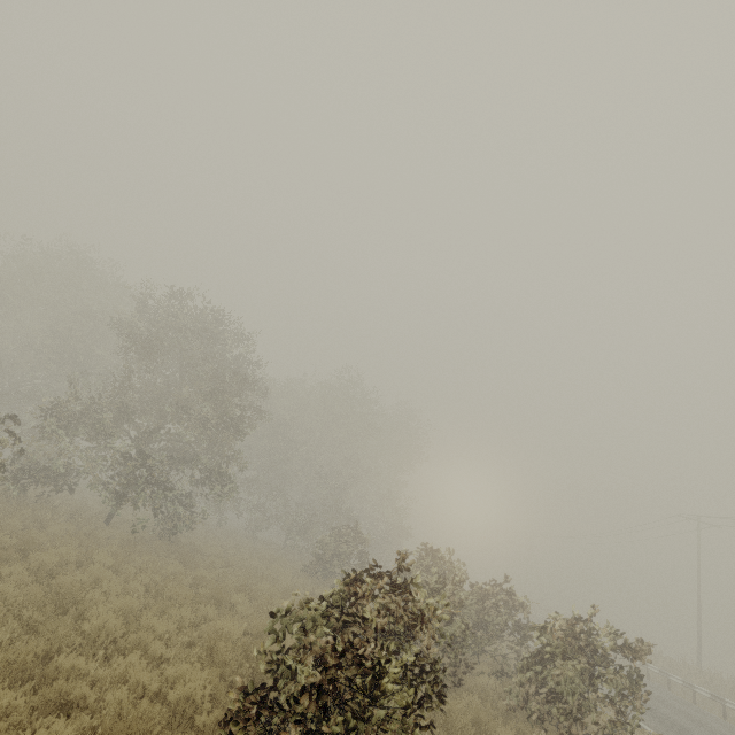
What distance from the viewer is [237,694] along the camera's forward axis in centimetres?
465

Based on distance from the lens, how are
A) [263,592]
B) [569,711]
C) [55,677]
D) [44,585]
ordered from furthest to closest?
[263,592], [44,585], [569,711], [55,677]

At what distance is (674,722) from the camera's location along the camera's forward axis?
13.1 m

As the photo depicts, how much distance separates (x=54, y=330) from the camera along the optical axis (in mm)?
24234

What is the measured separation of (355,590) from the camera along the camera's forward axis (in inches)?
214

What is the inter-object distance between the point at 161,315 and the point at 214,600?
13530mm

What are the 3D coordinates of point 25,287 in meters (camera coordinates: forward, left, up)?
(24.38, 22.66, 5.29)

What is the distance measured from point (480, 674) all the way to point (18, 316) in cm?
3452

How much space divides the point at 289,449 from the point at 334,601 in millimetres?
26349

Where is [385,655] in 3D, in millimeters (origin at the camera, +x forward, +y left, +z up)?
(4098, -198, -3208)

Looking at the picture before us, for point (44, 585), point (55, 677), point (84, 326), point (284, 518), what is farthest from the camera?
point (284, 518)

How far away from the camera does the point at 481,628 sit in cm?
1293

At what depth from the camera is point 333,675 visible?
11.8 feet

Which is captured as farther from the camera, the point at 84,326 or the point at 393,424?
the point at 393,424

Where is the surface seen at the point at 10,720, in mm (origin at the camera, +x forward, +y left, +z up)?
(4219, 4094, -4054)

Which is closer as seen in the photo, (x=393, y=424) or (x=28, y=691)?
(x=28, y=691)

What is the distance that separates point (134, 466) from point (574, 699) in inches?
628

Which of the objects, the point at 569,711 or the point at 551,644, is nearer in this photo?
the point at 569,711

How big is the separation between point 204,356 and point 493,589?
1736 centimetres

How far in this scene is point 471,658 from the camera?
12.8 meters

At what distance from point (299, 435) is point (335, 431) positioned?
3727mm

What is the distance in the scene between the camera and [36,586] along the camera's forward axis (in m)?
7.43
